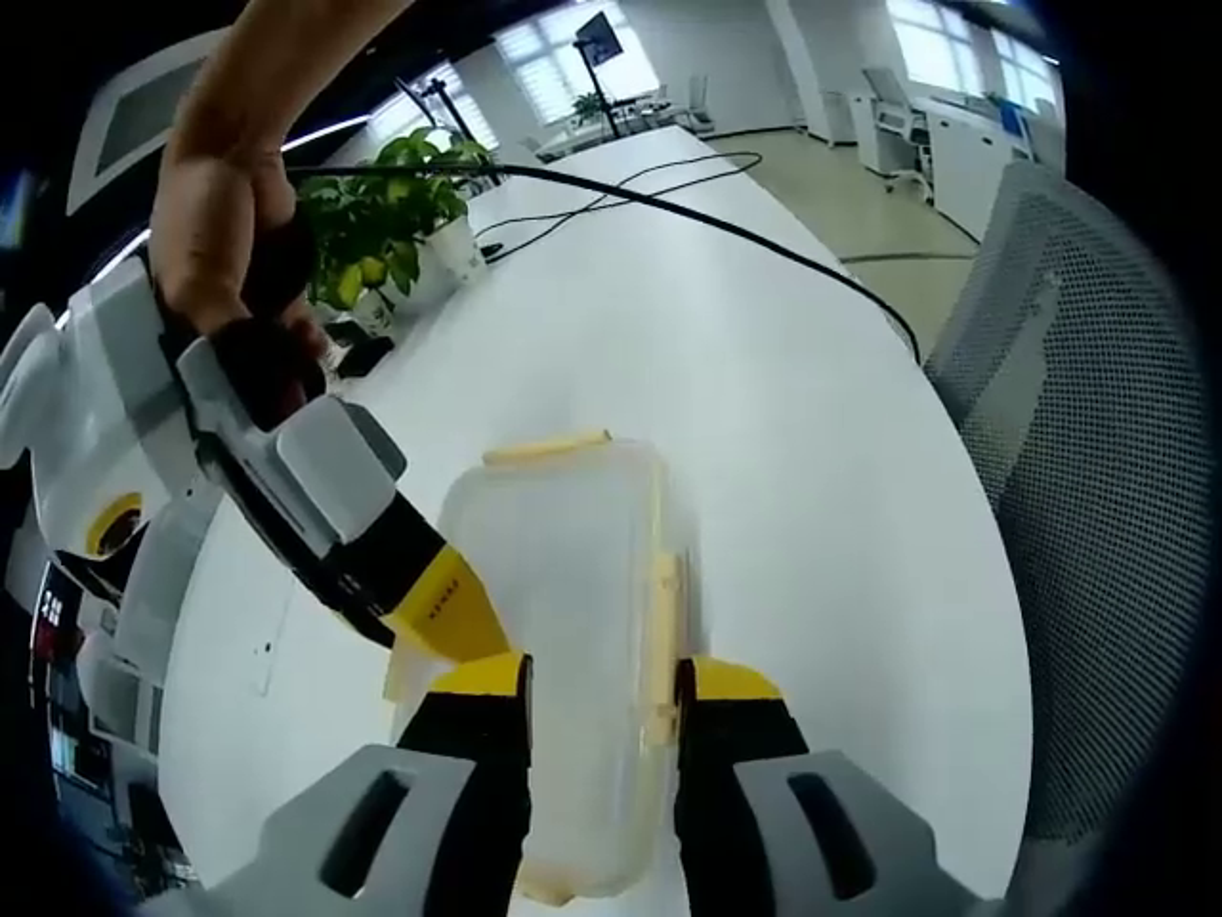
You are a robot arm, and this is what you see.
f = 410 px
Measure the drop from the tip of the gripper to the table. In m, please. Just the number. 0.069
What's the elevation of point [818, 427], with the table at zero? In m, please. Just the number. 0.000
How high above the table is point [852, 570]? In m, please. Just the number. 0.000
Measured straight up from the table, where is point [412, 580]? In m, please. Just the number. 0.127
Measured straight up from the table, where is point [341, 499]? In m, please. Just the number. 0.154
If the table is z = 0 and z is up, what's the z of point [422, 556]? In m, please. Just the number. 0.127
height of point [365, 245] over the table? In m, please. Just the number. 0.162
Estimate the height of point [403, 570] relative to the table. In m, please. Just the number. 0.130
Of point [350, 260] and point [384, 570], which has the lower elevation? point [384, 570]
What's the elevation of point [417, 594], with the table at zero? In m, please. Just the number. 0.124
